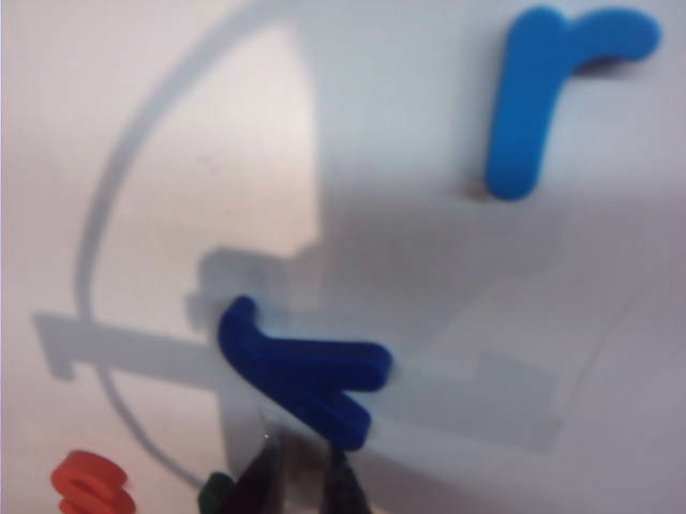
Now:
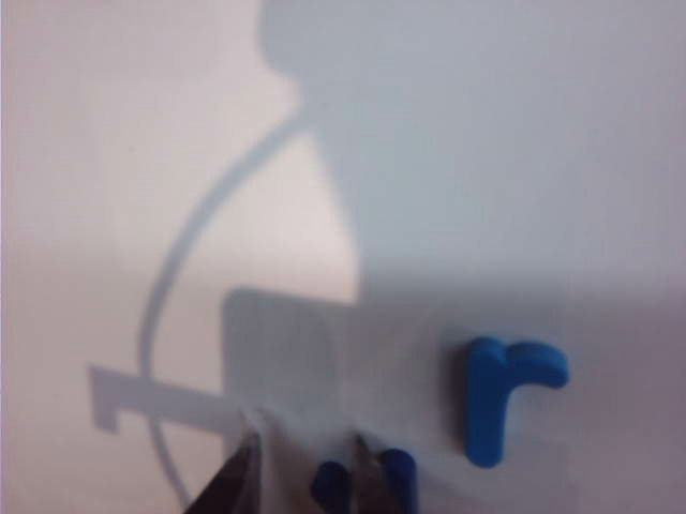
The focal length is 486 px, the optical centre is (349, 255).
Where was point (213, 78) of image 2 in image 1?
out of view
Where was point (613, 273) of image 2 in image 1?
out of view
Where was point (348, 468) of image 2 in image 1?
on the gripper
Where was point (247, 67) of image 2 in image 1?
out of view
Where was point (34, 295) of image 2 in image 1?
out of view
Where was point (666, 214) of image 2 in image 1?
out of view
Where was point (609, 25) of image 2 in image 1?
out of view
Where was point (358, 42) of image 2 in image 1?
out of view
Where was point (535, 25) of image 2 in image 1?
out of view
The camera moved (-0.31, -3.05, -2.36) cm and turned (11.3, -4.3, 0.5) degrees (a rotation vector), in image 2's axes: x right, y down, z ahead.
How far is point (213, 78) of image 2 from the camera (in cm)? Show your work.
In image 1: out of view, so can't triangulate
Estimated depth ≈ 9.0 cm
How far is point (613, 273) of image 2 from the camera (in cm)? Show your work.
In image 1: out of view, so can't triangulate
Estimated depth ≈ 8.0 cm
